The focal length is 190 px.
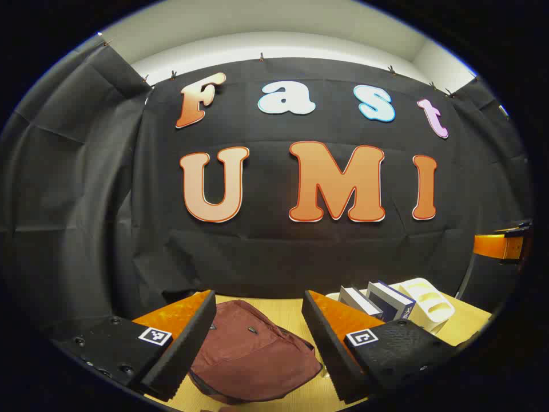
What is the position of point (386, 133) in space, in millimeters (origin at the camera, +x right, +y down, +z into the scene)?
(482, -348, 610)

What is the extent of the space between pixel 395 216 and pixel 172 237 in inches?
37.11

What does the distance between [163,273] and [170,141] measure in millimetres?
680

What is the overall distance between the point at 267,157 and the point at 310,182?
0.183 meters

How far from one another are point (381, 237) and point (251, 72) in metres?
0.996

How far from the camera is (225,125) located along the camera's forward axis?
25.78 inches

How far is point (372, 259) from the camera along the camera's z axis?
2.130 feet

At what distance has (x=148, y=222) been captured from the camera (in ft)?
2.229

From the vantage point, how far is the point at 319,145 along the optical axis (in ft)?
2.028

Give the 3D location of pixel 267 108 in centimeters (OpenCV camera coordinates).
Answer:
(-1.7, -44.7, 64.3)

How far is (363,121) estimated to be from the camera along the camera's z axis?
2.021 ft

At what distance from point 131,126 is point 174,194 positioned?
0.526 meters

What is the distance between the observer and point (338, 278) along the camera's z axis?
25.90 inches

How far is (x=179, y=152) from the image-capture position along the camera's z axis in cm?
69.0

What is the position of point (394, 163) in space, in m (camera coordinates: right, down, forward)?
(0.499, -0.199, 0.616)

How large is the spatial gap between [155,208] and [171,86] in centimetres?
80.6

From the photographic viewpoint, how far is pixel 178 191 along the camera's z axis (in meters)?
0.693

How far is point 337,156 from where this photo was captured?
62.4 centimetres
